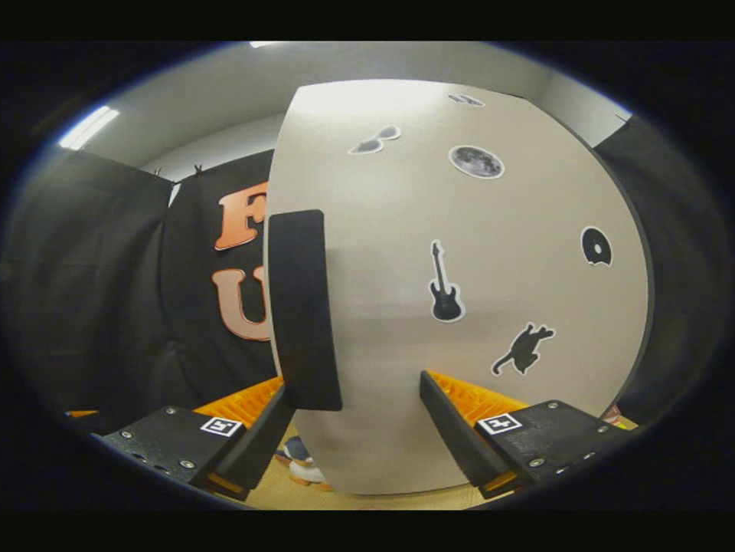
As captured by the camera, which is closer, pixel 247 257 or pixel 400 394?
pixel 400 394

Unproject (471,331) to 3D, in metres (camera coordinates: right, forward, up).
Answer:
(0.073, 0.156, -0.043)

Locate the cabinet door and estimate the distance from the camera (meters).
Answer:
(480, 307), 0.158 meters

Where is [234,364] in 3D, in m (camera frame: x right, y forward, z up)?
(-0.484, 0.742, -0.365)

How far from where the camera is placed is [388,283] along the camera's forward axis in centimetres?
16.1

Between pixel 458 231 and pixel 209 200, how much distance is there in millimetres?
936

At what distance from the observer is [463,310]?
6.21 inches

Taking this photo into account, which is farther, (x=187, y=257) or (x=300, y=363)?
(x=187, y=257)

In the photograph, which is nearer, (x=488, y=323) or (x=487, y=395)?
(x=487, y=395)

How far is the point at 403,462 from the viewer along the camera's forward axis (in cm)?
14.1

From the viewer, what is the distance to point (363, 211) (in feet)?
0.55

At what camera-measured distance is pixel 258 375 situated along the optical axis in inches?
29.83

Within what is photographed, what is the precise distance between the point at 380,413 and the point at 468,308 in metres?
0.10

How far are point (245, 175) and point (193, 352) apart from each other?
790 millimetres

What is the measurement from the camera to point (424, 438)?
144 mm

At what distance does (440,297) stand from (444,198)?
0.08m

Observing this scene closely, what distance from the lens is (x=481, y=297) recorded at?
15.9cm

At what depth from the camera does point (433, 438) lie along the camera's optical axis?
0.472 ft
